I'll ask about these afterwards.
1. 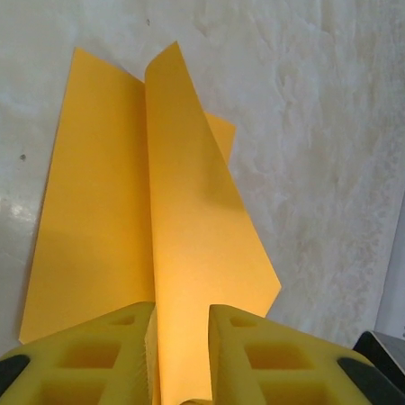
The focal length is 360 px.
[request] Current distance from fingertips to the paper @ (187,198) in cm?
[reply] Distance from the fingertips to the paper @ (187,198): 4.6 cm.
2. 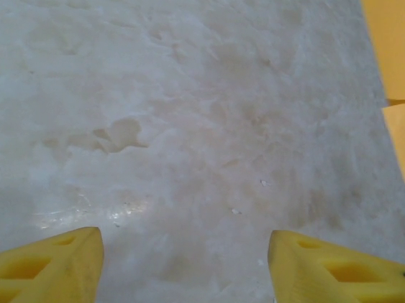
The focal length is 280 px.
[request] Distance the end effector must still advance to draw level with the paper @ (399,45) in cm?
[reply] The axial distance from the jaws to the paper @ (399,45) is 16.9 cm.
